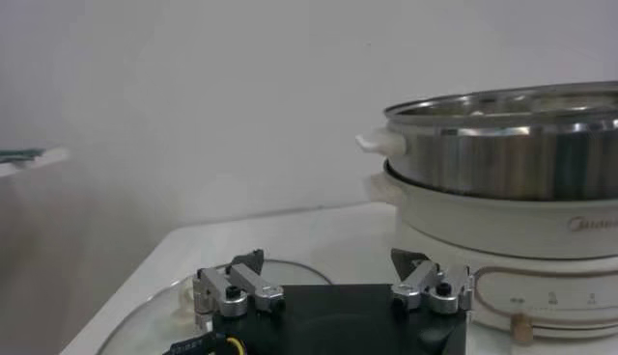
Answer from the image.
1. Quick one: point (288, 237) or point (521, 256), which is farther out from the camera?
point (288, 237)
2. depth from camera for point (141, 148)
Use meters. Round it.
0.65m
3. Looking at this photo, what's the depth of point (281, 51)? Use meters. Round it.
0.61m
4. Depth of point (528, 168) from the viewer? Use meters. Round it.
0.25m
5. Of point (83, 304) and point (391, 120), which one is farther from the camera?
point (83, 304)
